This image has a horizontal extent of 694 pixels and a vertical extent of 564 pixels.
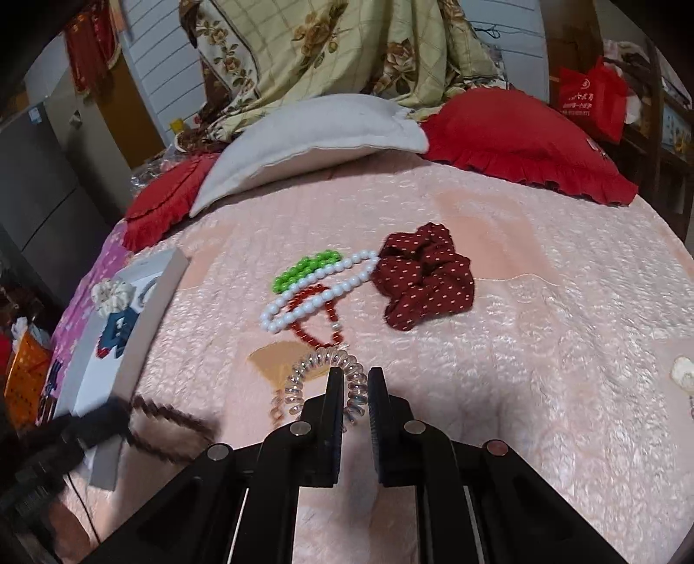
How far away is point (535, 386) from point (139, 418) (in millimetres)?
355

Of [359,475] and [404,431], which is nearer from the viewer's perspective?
[404,431]

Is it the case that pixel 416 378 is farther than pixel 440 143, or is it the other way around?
pixel 440 143

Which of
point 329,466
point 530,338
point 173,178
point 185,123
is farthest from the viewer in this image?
point 185,123

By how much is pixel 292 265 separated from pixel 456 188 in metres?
0.224

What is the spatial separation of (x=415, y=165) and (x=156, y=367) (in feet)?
1.406

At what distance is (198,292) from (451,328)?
0.282m

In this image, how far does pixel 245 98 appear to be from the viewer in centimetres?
68.9

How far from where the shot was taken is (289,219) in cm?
33.4

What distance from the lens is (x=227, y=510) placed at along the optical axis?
50mm

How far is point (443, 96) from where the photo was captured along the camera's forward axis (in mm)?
648

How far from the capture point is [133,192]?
672mm

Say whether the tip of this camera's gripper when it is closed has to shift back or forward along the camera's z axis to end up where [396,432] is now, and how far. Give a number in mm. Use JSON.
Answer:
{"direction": "back", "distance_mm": 50}

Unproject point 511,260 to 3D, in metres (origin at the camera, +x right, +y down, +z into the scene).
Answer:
(0.147, -0.043, 0.210)

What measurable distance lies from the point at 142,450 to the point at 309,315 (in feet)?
0.725

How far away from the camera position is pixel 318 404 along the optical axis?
0.095m

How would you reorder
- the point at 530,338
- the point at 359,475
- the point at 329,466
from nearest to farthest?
the point at 329,466 < the point at 359,475 < the point at 530,338

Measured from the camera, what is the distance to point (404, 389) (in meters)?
0.170

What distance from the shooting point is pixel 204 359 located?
226 millimetres

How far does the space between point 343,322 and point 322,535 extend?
0.524 ft

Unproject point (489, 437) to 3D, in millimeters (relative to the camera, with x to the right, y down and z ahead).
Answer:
(86, 80, 135)

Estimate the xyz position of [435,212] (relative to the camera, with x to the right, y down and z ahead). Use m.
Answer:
(0.096, -0.105, 0.273)

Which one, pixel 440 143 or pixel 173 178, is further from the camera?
pixel 173 178

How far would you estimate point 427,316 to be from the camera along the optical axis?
7.84 inches

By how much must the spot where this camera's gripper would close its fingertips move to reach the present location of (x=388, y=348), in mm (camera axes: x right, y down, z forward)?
(27, -7, 62)

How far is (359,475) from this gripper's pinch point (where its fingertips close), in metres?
0.068

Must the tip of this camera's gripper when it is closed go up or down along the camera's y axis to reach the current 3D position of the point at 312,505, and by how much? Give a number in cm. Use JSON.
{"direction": "down", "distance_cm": 8.7}
